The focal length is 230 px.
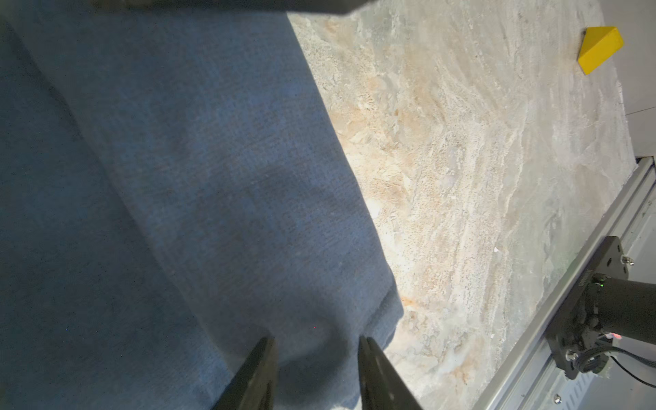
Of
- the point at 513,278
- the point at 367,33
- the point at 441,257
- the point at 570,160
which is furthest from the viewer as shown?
the point at 570,160

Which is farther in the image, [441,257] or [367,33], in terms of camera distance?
[441,257]

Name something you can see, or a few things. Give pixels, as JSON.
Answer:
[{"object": "pillowcase", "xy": [213, 178]}]

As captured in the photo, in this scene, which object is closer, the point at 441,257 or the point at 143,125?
the point at 143,125

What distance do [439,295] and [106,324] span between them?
225 mm

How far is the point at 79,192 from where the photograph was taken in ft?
0.320

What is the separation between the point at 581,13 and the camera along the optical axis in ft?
1.019

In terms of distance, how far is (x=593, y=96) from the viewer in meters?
0.326

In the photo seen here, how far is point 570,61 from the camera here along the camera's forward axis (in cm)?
29.9

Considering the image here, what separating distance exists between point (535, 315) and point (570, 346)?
6.8 centimetres

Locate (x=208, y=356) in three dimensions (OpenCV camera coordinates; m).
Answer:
(-0.061, 0.074, 0.124)

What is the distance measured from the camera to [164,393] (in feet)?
0.354

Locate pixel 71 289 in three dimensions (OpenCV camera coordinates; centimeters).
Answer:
(-10.7, 3.2, 9.7)

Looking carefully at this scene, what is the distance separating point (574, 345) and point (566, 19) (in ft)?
1.265

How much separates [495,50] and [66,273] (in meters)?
0.367

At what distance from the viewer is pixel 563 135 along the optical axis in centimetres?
29.2

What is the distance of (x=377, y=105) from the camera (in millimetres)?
177

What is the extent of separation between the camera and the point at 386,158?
0.180 metres
